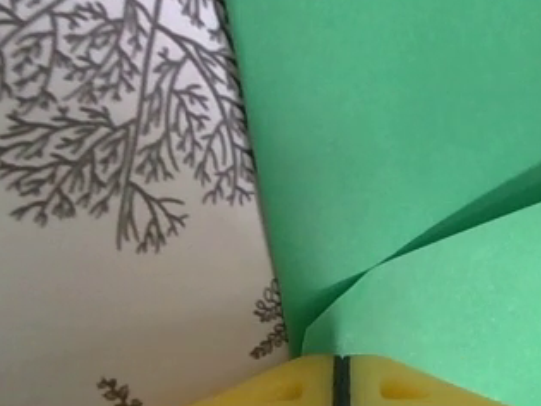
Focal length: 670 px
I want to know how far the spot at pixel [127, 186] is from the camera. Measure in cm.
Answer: 7.9 cm
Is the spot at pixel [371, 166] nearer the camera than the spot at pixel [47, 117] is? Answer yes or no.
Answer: no
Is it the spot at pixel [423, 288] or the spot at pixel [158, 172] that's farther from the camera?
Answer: the spot at pixel [423, 288]
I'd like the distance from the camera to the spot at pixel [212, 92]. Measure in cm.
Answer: 8.1 cm
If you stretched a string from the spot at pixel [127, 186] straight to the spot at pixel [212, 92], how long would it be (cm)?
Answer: 1.5 cm
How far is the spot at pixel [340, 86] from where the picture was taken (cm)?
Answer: 8.8 cm
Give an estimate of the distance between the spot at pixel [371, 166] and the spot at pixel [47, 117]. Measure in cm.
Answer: 4.3 cm
